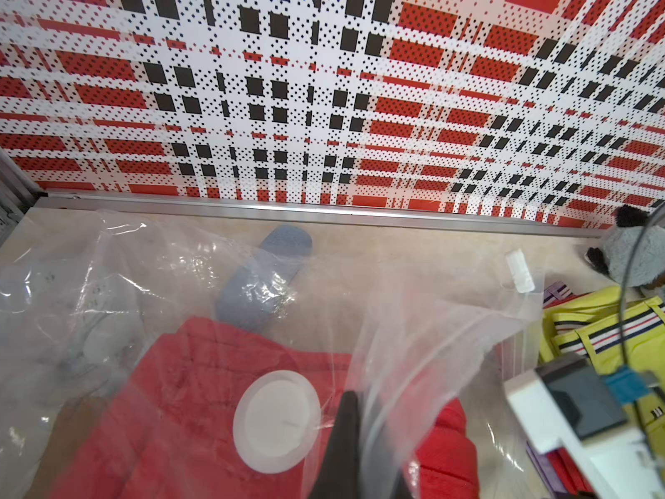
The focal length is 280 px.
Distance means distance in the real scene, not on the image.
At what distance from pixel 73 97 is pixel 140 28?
12.5 cm

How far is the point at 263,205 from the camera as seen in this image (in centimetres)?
49.8

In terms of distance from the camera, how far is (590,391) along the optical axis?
13.2cm

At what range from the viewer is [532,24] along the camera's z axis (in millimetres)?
314

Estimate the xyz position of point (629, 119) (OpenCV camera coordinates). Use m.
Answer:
(0.490, -0.201, 0.415)

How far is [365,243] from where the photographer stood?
0.457 metres

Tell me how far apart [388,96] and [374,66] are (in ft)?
0.145

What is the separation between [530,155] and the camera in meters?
0.470

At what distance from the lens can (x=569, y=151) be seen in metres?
0.466

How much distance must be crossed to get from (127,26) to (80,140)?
17.3 cm

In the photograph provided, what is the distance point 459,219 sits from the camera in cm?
53.0

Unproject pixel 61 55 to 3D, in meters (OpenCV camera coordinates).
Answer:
(-0.288, -0.195, 0.322)

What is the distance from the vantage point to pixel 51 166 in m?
0.425

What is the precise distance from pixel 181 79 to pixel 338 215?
11.02 inches

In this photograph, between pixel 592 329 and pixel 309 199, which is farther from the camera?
pixel 309 199

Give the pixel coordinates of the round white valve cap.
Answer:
(277, 421)

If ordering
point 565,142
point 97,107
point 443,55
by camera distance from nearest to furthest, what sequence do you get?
point 443,55
point 97,107
point 565,142

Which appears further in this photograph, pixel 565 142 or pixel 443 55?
pixel 565 142
